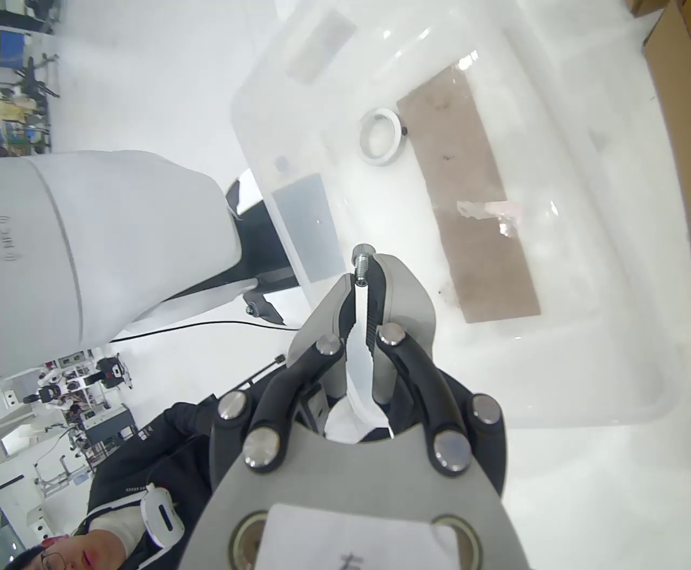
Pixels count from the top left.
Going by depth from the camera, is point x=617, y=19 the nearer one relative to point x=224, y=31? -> Yes
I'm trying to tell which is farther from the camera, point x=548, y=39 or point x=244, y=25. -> Point x=244, y=25
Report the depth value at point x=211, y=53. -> 129.5 cm
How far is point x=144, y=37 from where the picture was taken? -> 151.6 cm
